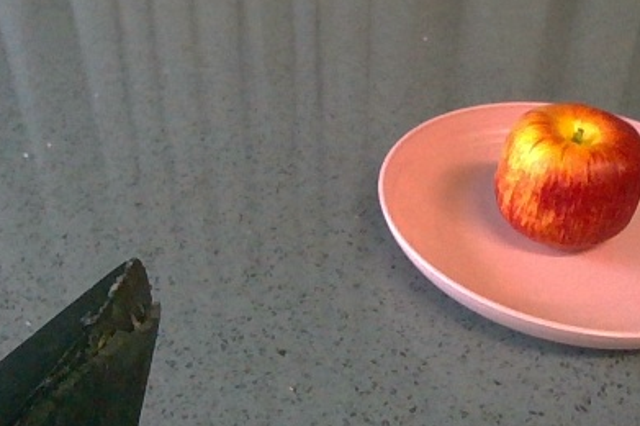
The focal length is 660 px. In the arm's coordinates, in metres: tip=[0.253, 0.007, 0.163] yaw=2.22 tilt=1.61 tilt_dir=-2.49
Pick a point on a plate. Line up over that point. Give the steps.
Plate: at (626, 292)
Where the gripper would land: below the picture
Error right in the picture ≈ 0.121 m
Error up in the picture ≈ 0.153 m
Picture right, in the arm's axes = (cos(yaw), sin(yaw)) = (cos(2.22), sin(2.22)) = (-0.605, 0.797)
Picture up, in the arm's axes = (-sin(yaw), cos(yaw)) = (-0.797, -0.605)
Move = error right · picture right + error up · picture up = 0.121 · (-0.605, 0.797) + 0.153 · (-0.797, -0.605) = (-0.195, 0.004) m
New position = tip + move = (0.253, 0.007) + (-0.195, 0.004) = (0.058, 0.011) m
Length of the move = √((-0.195)² + 0.004²) = 0.195 m
Already lined up (within 0.02 m)? 0.195 ≥ 0.02, so no
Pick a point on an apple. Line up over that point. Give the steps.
Apple: at (572, 169)
Where the gripper would land: below the picture
Error right in the picture ≈ 0.091 m
Error up in the picture ≈ 0.172 m
Picture right, in the arm's axes = (cos(yaw), sin(yaw)) = (cos(2.22), sin(2.22)) = (-0.605, 0.797)
Picture up, in the arm's axes = (-sin(yaw), cos(yaw)) = (-0.797, -0.605)
Move = error right · picture right + error up · picture up = 0.091 · (-0.605, 0.797) + 0.172 · (-0.797, -0.605) = (-0.192, -0.032) m
New position = tip + move = (0.253, 0.007) + (-0.192, -0.032) = (0.061, -0.025) m
Length of the move = √((-0.192)² + (-0.032)²) = 0.195 m
Already lined up (within 0.02 m)? 0.195 ≥ 0.02, so no
